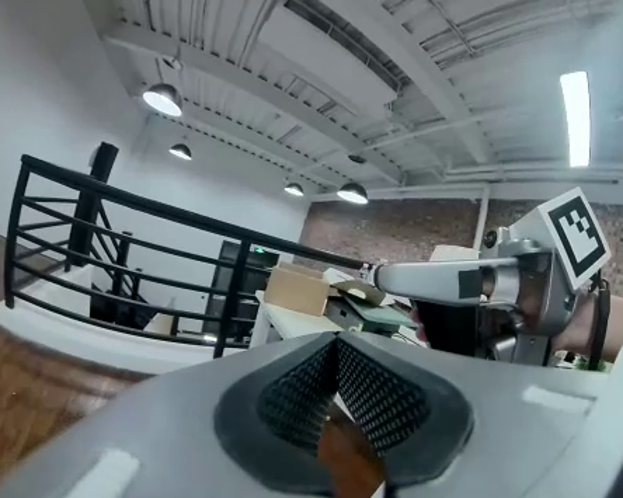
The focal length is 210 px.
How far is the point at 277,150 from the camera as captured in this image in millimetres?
4615

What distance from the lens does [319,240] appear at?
6.32 m

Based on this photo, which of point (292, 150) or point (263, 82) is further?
point (292, 150)

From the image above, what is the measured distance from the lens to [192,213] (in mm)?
1085

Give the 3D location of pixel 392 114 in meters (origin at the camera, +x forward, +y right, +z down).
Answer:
(2.118, 0.947, -1.607)

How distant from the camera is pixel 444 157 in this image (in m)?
2.74

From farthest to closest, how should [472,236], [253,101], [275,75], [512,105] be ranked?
[253,101] > [472,236] > [275,75] > [512,105]

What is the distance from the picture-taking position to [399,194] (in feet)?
13.35

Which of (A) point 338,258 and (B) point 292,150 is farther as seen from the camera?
(B) point 292,150

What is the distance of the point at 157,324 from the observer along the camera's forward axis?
3.49 m

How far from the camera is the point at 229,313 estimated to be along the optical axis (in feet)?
4.20

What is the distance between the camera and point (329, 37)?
1.25 meters

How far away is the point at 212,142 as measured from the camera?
5.33 meters

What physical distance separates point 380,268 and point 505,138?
3334 millimetres

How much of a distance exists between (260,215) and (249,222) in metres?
0.41

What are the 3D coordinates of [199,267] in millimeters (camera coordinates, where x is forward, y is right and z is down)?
(5727, -3165, 550)

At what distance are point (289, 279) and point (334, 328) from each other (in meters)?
0.23

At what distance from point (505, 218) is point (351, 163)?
3.36 m

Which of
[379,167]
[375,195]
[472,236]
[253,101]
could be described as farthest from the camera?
[375,195]

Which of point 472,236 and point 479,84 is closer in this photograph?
point 479,84

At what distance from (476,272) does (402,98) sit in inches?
111.37

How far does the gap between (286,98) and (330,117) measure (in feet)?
2.52

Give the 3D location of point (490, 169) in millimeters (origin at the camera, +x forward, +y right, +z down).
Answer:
(2100, 2341, -1021)
